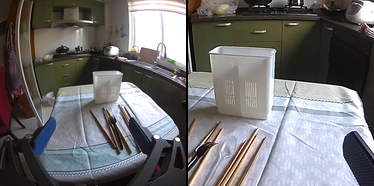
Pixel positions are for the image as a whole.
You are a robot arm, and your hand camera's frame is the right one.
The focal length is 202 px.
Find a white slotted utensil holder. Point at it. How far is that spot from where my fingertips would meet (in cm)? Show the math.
Where the fingertips would meet: at (260, 135), depth ≈ 12.9 cm
White slotted utensil holder: at (242, 81), depth ≈ 43.3 cm
Forward = object depth - fingertip depth = 43.3 - 12.9 = 30.4 cm
Right of the fingertips ≈ -3.6 cm
Down from the fingertips ≈ -3.3 cm
Total distance = √(forward² + right² + down²) = √(30.4² + (-3.6)² + (-3.3)²) = 30.8 cm
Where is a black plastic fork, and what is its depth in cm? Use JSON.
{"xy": [190, 164], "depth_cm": 32.8}
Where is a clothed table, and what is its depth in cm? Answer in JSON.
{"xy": [312, 158], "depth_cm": 34.7}
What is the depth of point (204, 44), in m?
1.875
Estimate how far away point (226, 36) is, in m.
1.862
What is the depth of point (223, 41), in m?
1.878
